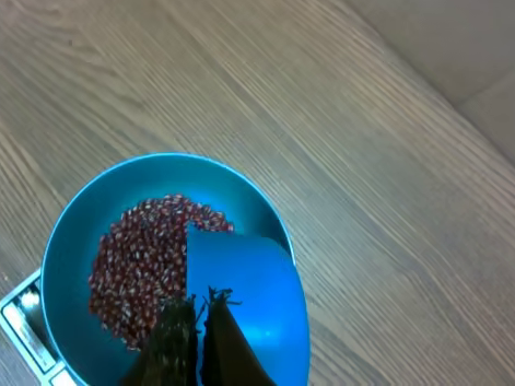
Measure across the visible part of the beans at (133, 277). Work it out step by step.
Real size ≈ 11.7 cm
Edges: (100, 319), (193, 202)
Size in the image = √((193 - 100)² + (319 - 202)²) = 149 px
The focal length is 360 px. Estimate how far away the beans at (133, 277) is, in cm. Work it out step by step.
Depth = focal length × real size / size in the image = 360 × 11.7 / 149 = 28.3 cm
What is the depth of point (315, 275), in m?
0.34
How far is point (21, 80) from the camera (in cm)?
36.5
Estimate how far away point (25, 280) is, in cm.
30.9
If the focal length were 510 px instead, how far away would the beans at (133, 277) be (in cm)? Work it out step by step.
Depth = focal length × real size / size in the image = 510 × 11.7 / 149 = 40.0 cm
